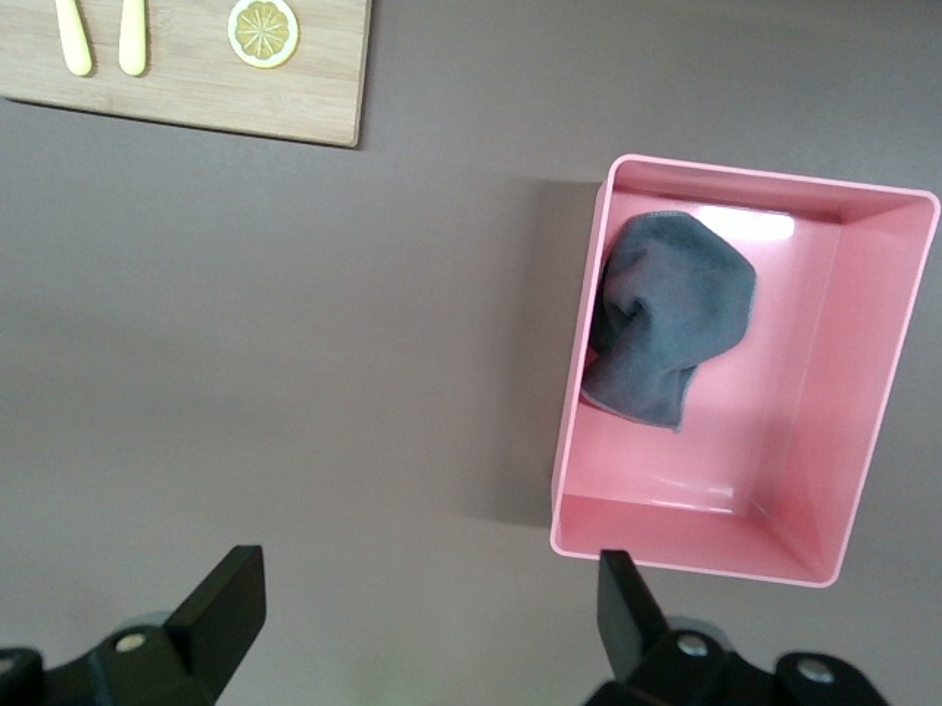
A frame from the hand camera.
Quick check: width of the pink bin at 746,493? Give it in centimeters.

24.7 centimeters

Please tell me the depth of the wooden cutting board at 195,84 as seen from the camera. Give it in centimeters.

49.7 centimeters

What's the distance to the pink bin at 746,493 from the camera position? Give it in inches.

21.9 inches

